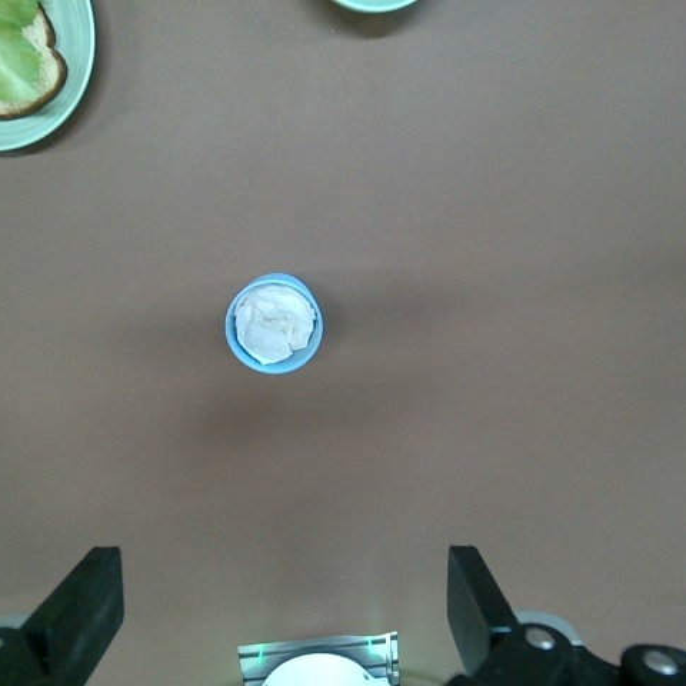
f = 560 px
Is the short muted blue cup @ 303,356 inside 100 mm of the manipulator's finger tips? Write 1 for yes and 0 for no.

0

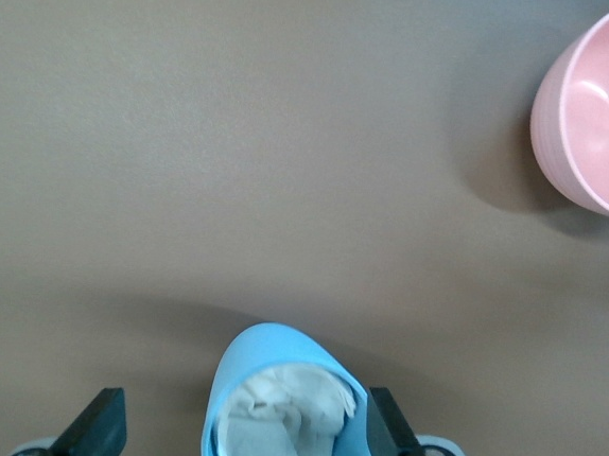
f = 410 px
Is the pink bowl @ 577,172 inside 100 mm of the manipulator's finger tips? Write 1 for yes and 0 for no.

0

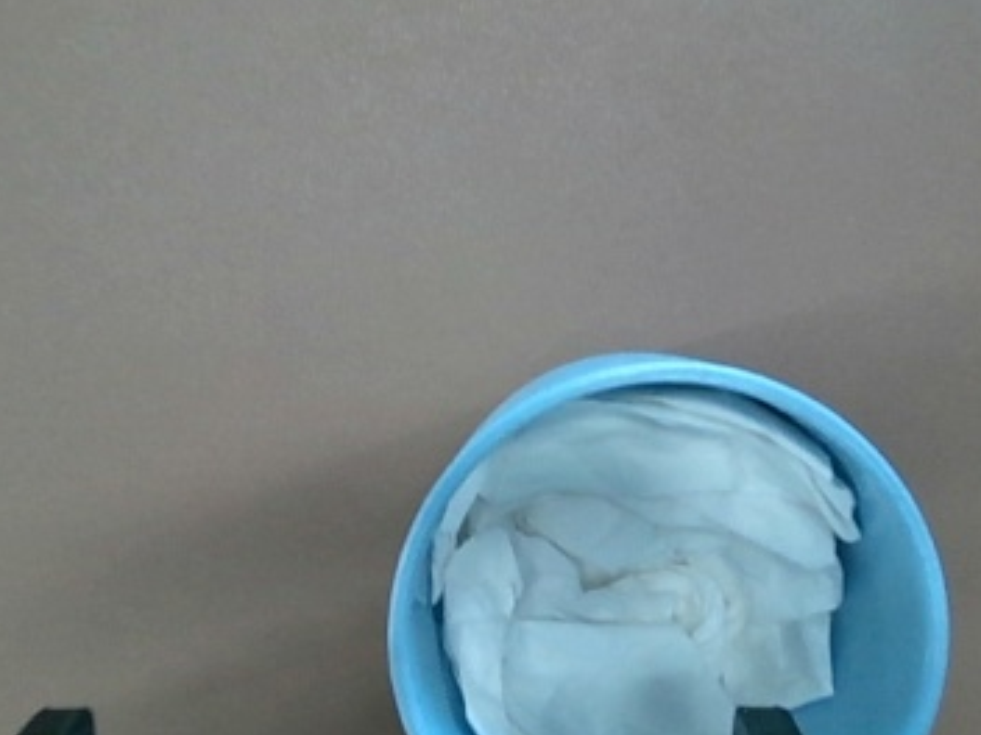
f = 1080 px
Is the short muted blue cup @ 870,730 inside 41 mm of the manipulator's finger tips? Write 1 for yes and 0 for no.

0

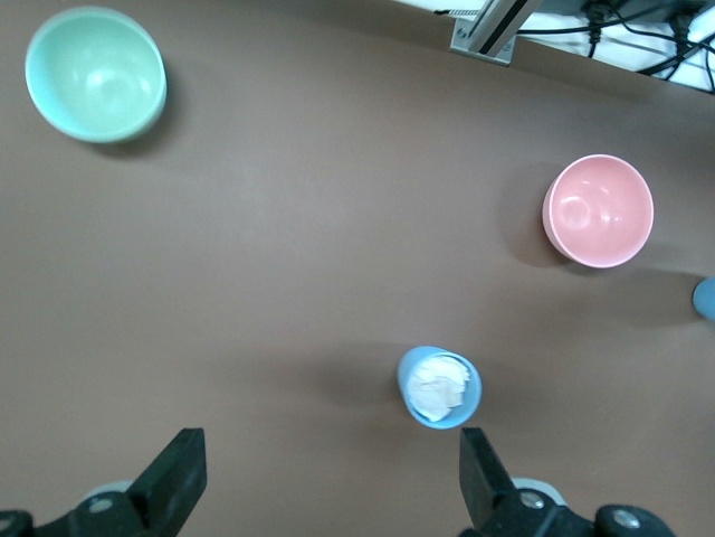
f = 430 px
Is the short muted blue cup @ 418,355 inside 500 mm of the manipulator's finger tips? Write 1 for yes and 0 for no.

1

